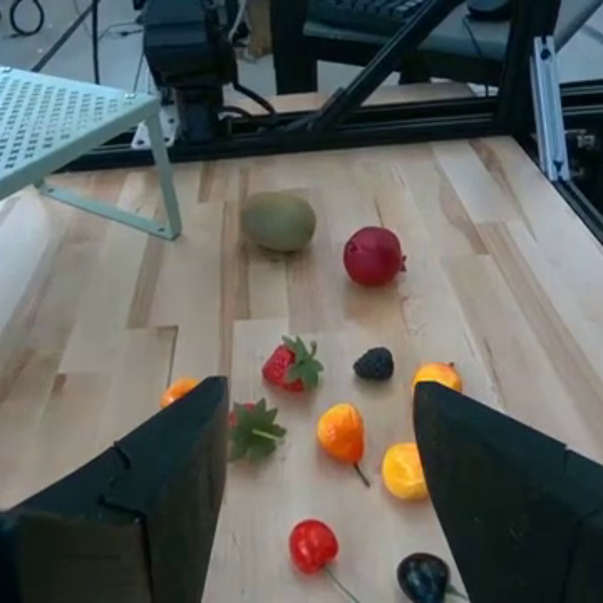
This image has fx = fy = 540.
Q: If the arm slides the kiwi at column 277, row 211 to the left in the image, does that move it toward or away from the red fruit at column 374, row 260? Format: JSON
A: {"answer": "away from"}
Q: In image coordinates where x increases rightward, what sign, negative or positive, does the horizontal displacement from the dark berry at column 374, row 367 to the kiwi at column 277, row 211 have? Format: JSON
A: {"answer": "negative"}
